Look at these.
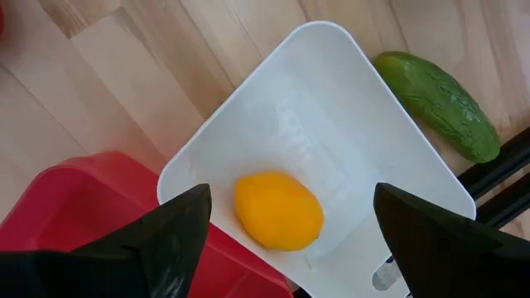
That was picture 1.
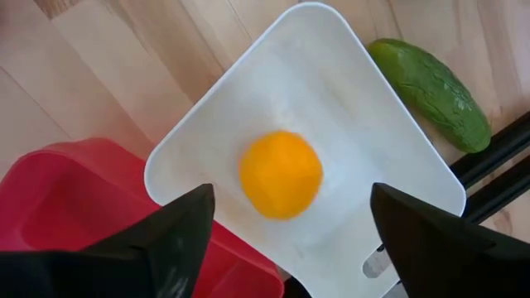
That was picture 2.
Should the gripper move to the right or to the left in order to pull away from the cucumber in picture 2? left
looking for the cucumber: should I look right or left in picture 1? right
